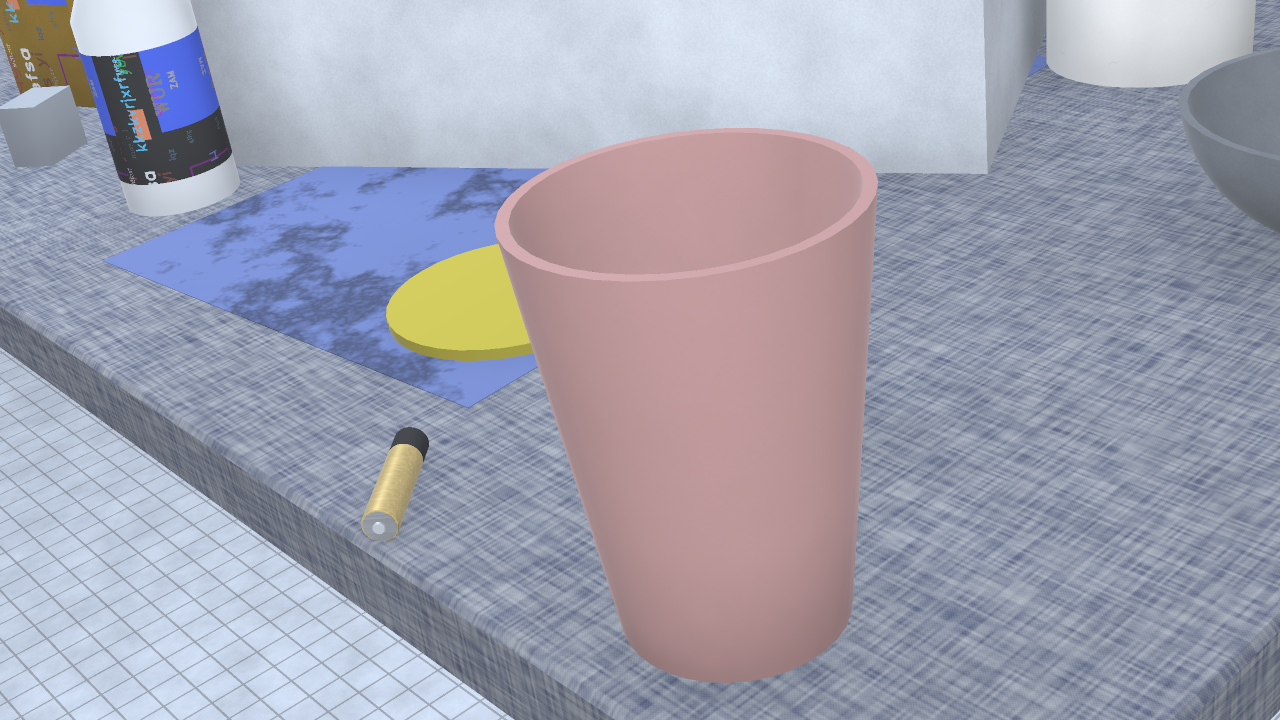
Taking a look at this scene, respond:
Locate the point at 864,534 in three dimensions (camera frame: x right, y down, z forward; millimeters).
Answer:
(57, 45, 383)

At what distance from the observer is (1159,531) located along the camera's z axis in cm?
36.8

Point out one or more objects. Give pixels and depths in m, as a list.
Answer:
- block [42,126]: 0.737 m
- cup [708,381]: 0.292 m

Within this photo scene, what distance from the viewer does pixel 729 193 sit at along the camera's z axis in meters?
0.350

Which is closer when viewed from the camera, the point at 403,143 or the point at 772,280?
the point at 772,280

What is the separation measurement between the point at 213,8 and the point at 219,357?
215mm

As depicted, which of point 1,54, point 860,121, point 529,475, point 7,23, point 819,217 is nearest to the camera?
point 819,217

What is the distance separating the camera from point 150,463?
213.2 cm

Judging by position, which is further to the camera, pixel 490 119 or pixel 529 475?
pixel 490 119

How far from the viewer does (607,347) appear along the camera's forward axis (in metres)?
0.292

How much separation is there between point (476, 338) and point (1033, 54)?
325 mm

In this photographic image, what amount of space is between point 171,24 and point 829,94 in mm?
278

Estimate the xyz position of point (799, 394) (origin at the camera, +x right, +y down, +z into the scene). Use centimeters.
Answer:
(3.2, 0.7, 30.0)

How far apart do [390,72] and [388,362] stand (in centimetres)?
19.5

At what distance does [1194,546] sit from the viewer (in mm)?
361

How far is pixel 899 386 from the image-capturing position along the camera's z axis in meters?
0.446

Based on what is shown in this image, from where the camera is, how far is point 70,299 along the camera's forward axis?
59.0 centimetres

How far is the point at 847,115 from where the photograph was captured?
58.7cm
